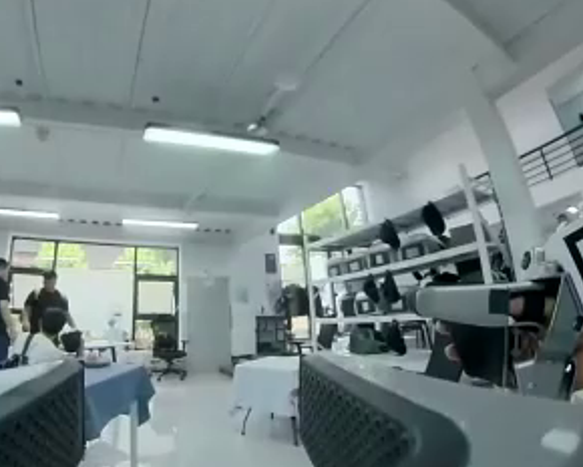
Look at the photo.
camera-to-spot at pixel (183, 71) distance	6.8 ft
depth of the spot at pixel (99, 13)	4.5 ft
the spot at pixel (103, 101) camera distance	7.1 ft
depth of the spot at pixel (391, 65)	7.9 ft
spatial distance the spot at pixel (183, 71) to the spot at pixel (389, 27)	5.2 ft
